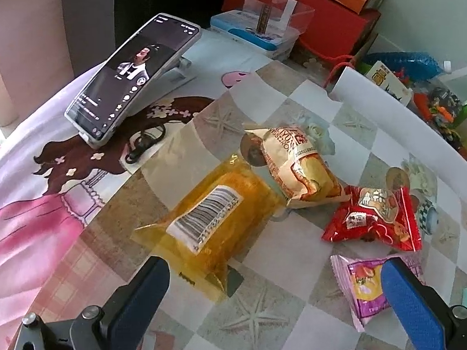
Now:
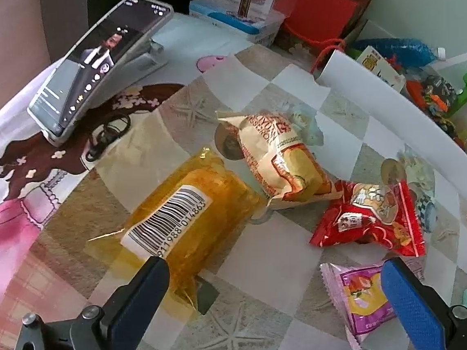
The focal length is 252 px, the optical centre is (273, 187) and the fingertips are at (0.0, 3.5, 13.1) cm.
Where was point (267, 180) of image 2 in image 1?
[287, 184]
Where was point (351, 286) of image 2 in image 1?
[357, 274]
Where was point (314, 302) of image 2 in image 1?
[325, 290]
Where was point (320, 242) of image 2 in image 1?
[331, 238]
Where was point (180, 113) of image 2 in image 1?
[210, 124]
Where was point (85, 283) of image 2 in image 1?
[125, 268]
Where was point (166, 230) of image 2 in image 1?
[206, 220]
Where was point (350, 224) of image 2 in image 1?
[357, 222]
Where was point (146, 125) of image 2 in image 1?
[182, 134]
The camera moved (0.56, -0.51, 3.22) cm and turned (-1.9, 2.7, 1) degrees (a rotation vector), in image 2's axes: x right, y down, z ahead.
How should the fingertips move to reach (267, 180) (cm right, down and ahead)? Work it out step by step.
In image 1: (287, 184)
Lens distortion: small
With the camera's turn undone = (287, 184) rotated by (1.9, -2.7, -1) degrees = (275, 176)
Shift in x = 275 - 267 = 8 px, too small to triangulate
Depth: about 17.8 cm
Right of the camera = (x - centre x) * depth / focal length = (267 - 273) * 17.8 / 252 = -0.4 cm
Down from the camera = (y - centre y) * depth / focal length = (180 - 187) * 17.8 / 252 = -0.5 cm
From the fingertips = (right, down, depth) - fingertips = (-0.4, -0.5, 17.8) - (0.0, 3.5, 13.1) = (-0.4, -4.0, 4.7) cm
Between the fingers? no
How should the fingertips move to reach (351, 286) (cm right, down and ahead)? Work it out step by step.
In image 1: (357, 274)
Lens distortion: noticeable, but triangulation still works here
With the camera's turn undone = (357, 274) rotated by (1.9, -2.7, -1) degrees = (345, 262)
Shift in y = 262 - 286 = -24 px
Pixels from centre = 262 - 187 = 75 px
Depth = (focal length * move down - pixels from centre * move ahead) / shift = (252 * (-0.51) - 75 * 3.22) / (-24) = (-128.52 - 241.5) / (-24) = -370.02 / (-24) = 15.4 cm
Right of the camera: about 5.3 cm
Down from the camera: about 6.6 cm
From the fingertips = (right, down, depth) - fingertips = (5.3, 6.6, 15.4) - (0.0, 3.5, 13.1) = (5.3, 3.1, 2.3) cm
Between the fingers? no
